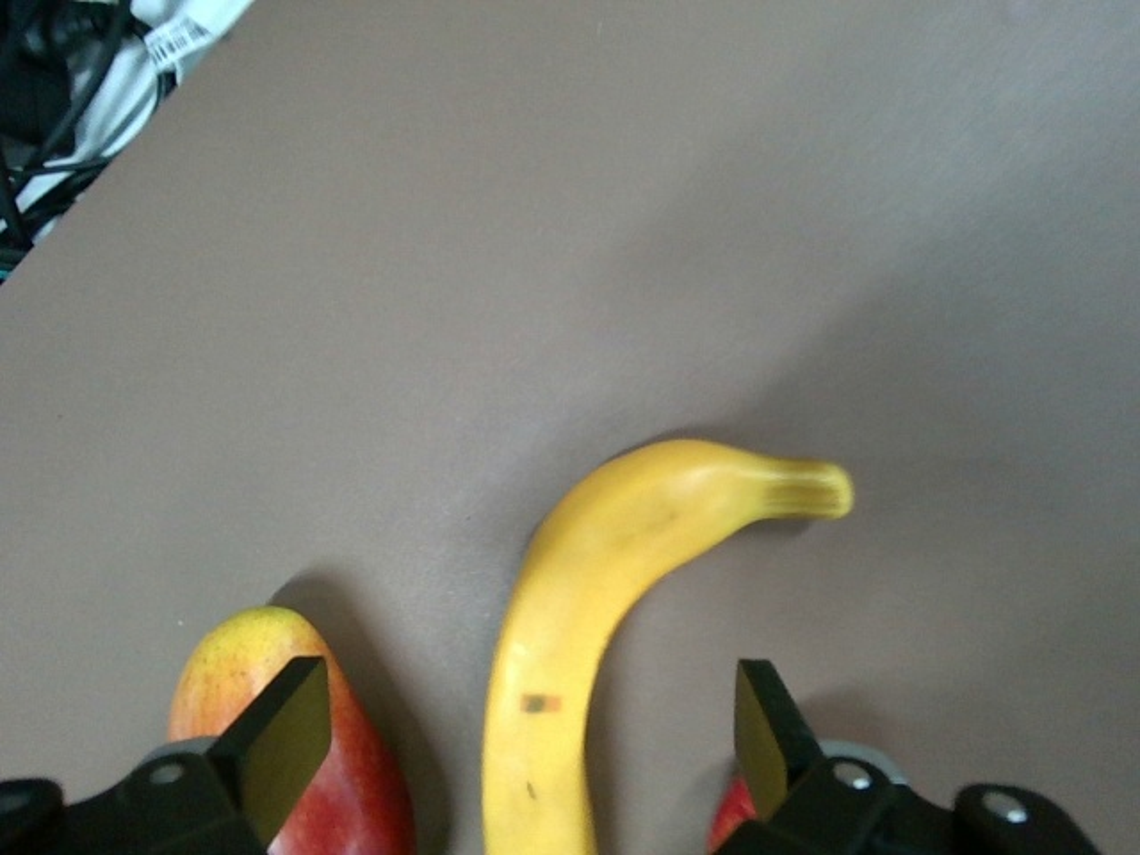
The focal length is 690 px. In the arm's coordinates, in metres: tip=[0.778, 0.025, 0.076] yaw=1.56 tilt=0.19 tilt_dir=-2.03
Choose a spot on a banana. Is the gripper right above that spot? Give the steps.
Banana: pixel (667, 499)
Spot straight below the gripper: (562, 648)
Error right in the image ≈ 0.031 m
Error up in the image ≈ 0.042 m
Image right, in the arm's axes = (cos(yaw), sin(yaw)) = (cos(1.56), sin(1.56)) = (0.011, 1.000)
Image up, in the arm's axes = (-sin(yaw), cos(yaw)) = (-1.000, 0.011)
Move = error right × image right + error up × image up = 0.031 × (0.011, 1.000) + 0.042 × (-1.000, 0.011) = (-0.042, 0.031) m
Target = tip + move = (0.778, 0.025) + (-0.042, 0.031) = (0.736, 0.056) m
Length of the move = √((-0.042)² + 0.031²) = 0.052 m
Lined up (within 0.02 m)? 0.052 ≥ 0.02, so no
